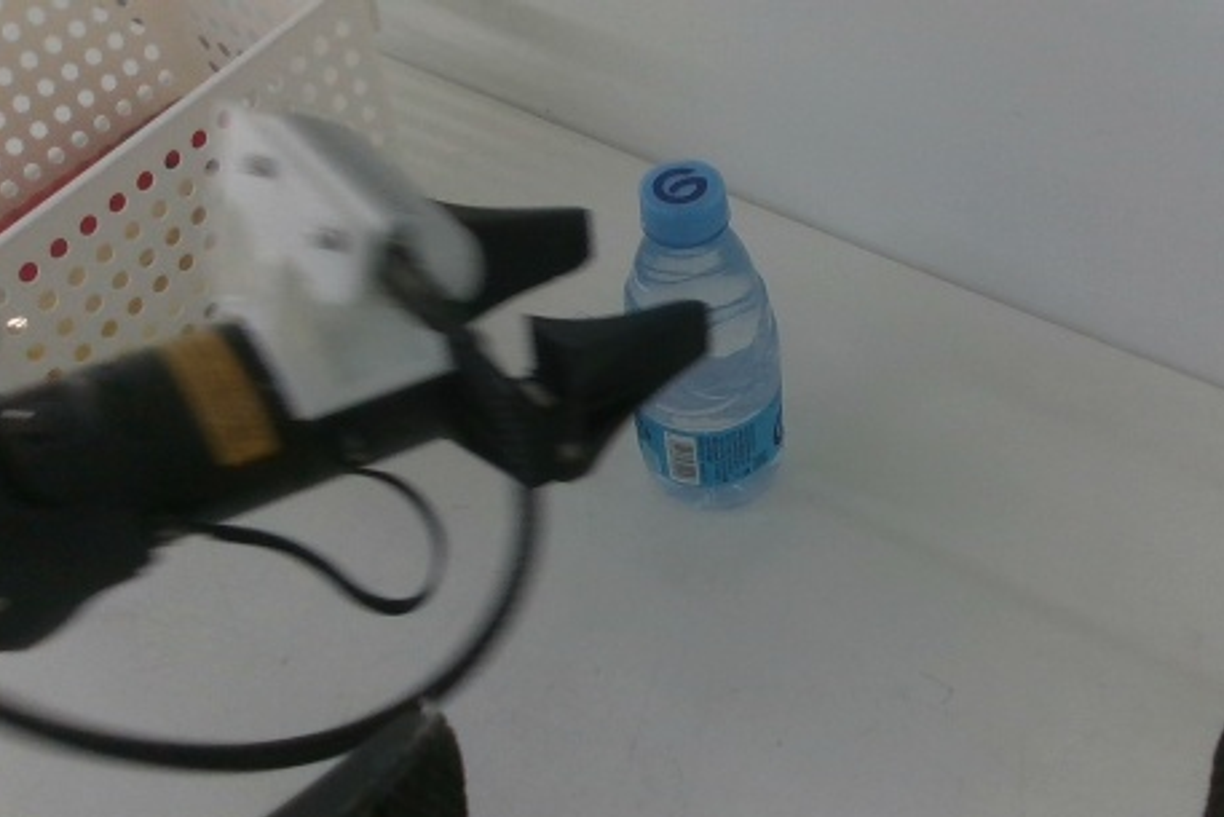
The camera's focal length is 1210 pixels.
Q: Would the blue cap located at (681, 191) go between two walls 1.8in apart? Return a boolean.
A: true
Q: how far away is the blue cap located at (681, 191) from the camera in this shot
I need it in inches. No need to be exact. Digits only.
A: 18
